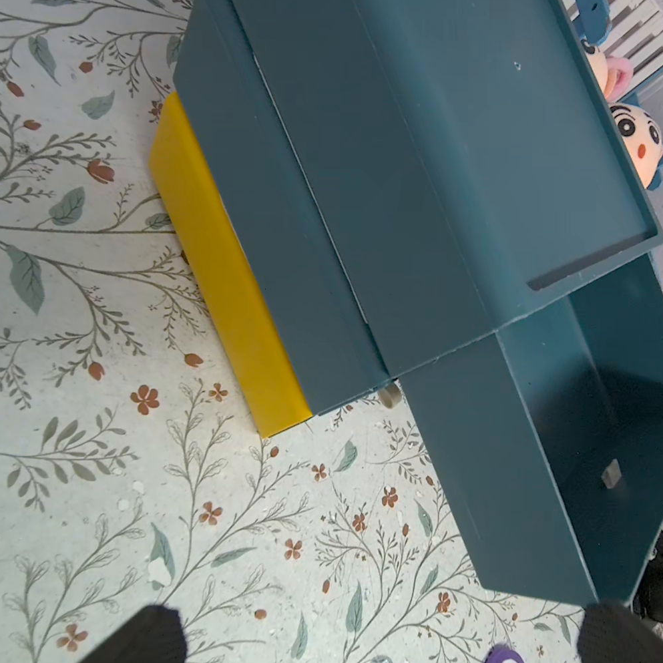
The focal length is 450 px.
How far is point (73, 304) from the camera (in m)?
0.270
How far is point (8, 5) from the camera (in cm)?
29.1
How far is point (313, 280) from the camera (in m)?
0.217
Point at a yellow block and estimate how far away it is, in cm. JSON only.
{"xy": [178, 167], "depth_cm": 27.5}
